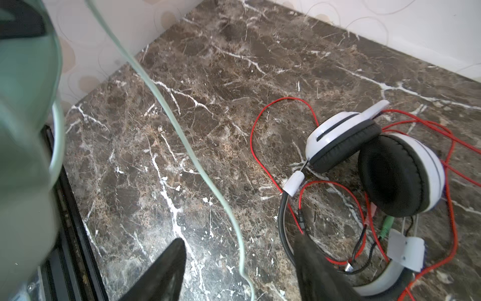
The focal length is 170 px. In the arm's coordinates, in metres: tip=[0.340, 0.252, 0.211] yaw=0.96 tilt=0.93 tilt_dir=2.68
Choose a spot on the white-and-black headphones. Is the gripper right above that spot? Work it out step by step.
White-and-black headphones: at (343, 135)
Where the gripper would land: (261, 238)
Gap right in the picture ≈ 0.115 m
Gap up in the picture ≈ 0.107 m
Picture right, in the arm's axes = (cos(yaw), sin(yaw)) = (cos(0.96), sin(0.96)) = (0.574, 0.819)
Picture up, in the arm's axes = (-sin(yaw), cos(yaw)) = (-0.819, 0.574)
Move = gap right × picture right + gap up × picture up = 0.115 × (0.574, 0.819) + 0.107 × (-0.819, 0.574) = (-0.022, 0.156) m
Target = tip + move = (0.340, 0.252) + (-0.022, 0.156) = (0.318, 0.408) m
Distance to move = √((-0.022)² + 0.156²) = 0.158 m
Lined up (within 0.02 m)? 0.158 ≥ 0.02, so no
